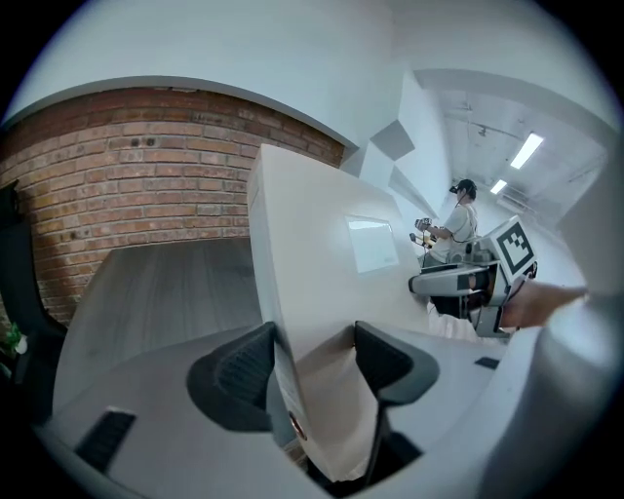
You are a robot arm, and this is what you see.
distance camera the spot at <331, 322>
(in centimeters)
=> 8.7 cm.
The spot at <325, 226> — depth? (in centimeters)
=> 10.0 cm.
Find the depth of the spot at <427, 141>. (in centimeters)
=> 140.1 cm.
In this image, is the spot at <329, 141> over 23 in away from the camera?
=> Yes.
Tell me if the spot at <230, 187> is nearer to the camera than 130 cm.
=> Yes.
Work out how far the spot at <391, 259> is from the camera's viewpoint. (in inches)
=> 5.2 in.
